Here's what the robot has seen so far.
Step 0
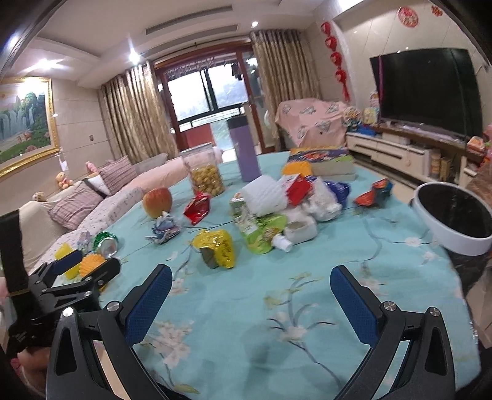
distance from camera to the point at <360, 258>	185 millimeters
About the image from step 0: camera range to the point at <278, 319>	155 millimeters
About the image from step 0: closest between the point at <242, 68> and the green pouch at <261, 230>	the green pouch at <261, 230>
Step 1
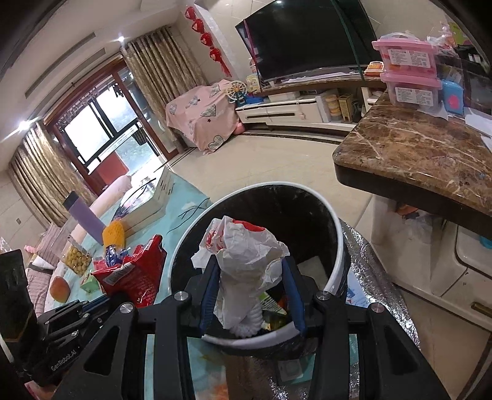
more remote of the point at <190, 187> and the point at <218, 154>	the point at <218, 154>
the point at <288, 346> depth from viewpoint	113 millimeters
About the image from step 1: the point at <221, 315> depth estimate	117 millimeters
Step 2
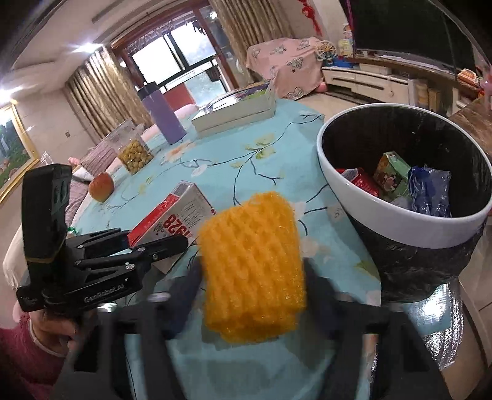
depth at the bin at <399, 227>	80 millimeters
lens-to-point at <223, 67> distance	1995 millimeters
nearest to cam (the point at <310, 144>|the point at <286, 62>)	the point at <310, 144>
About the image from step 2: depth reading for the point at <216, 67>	2510 millimeters
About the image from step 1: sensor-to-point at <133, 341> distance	50 millimeters
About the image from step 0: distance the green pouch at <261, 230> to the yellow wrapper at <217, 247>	61 millimeters
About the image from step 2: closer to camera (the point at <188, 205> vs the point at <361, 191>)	the point at <361, 191>
